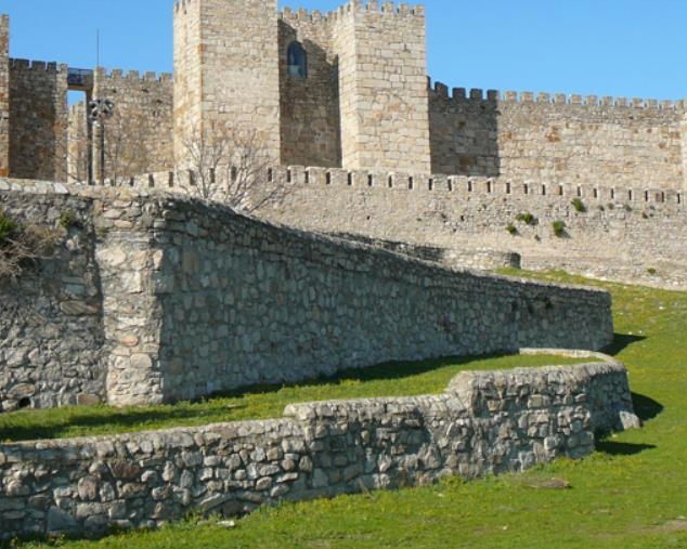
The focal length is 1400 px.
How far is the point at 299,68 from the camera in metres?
50.5

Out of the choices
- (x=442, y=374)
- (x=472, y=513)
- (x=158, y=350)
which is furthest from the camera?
(x=442, y=374)

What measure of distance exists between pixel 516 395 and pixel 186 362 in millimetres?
3645

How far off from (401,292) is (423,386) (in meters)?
4.32

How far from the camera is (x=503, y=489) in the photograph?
13798 millimetres

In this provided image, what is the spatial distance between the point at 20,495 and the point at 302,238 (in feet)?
27.7

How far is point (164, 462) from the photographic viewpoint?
11.5 meters

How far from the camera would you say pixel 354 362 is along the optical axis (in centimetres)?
1981

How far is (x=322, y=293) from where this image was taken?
19.0 metres

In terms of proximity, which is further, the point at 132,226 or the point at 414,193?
the point at 414,193

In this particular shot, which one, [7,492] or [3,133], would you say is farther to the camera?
[3,133]

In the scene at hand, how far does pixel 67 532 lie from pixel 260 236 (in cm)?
721

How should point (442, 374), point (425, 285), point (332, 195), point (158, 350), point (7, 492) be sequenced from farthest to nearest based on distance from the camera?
point (332, 195)
point (425, 285)
point (442, 374)
point (158, 350)
point (7, 492)

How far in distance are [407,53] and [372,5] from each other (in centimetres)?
210

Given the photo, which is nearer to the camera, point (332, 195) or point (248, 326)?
point (248, 326)

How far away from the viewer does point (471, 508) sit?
41.9 feet

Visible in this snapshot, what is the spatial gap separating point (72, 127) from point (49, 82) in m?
1.69

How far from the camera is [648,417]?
18920 mm

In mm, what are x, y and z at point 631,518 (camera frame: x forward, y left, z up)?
(11985, -2475, -2101)

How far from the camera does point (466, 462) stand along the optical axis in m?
14.4

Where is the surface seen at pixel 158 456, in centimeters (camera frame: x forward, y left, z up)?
(1153, 149, -148)

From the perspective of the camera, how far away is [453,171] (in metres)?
54.7

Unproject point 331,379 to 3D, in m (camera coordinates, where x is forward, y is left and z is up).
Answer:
(18.58, 0.16, -1.39)
